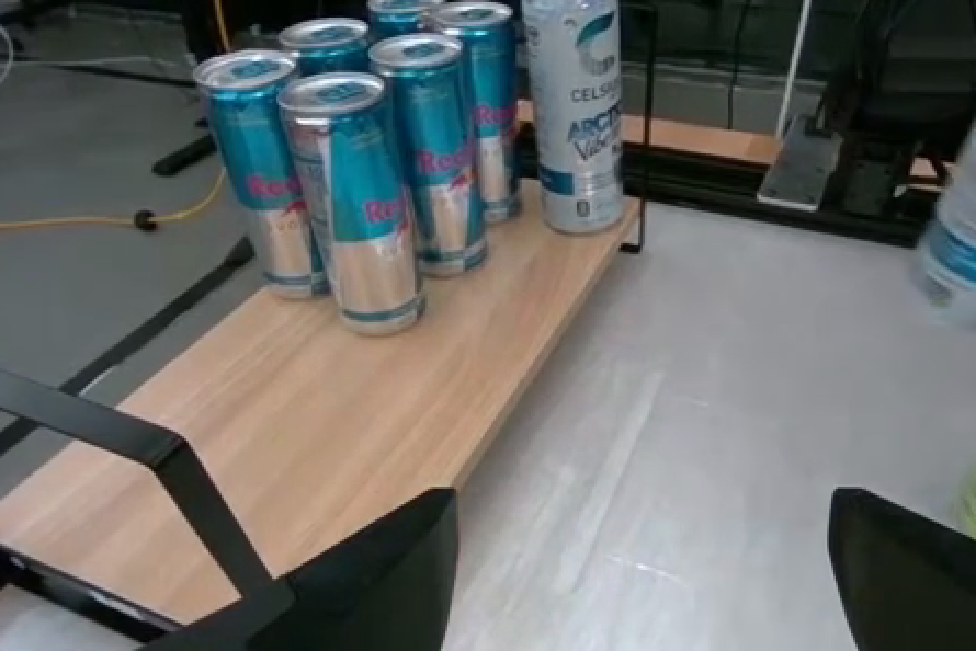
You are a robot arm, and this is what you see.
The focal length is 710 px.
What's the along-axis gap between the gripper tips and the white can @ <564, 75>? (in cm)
Around 36.3 centimeters forward.

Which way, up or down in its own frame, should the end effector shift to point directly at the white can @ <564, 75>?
It's up.

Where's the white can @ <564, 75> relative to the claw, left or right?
Pretty sure it's left.

